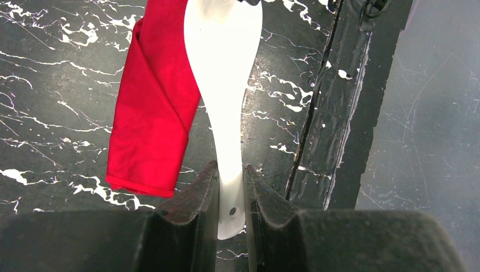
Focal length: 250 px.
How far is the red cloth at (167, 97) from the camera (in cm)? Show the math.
True span ≈ 9.8 cm
Edge pixels: (119, 88), (197, 104)
Apparent span = √((197 - 119)² + (104 - 88)²) = 80 px
Depth = focal length × true span / apparent span = 250 × 9.8 / 80 = 30.6 cm
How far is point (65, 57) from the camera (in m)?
0.298
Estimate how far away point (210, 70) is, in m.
0.123
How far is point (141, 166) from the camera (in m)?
0.304
